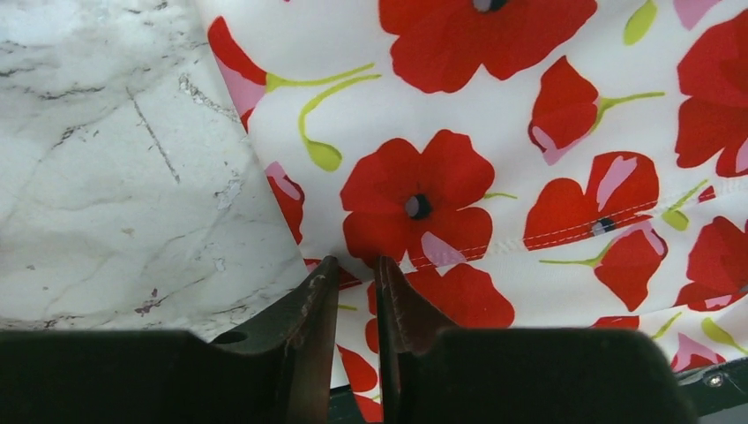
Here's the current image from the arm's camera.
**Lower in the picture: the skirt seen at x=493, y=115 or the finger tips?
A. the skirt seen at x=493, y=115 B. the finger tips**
B.

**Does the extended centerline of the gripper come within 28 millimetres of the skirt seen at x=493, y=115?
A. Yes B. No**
B.

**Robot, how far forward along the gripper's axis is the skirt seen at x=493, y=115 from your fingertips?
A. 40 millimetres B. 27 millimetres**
B.

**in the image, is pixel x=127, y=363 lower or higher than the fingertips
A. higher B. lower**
B.

